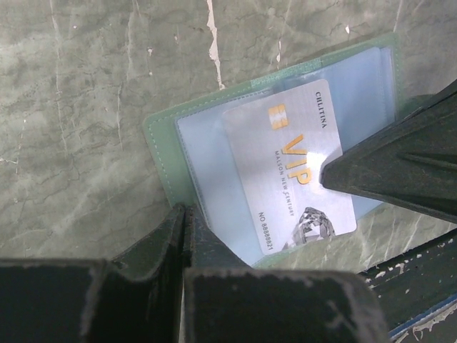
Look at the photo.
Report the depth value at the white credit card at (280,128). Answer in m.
0.156 m
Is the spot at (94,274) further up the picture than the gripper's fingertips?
No
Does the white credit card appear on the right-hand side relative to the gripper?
Yes
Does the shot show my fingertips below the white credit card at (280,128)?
Yes
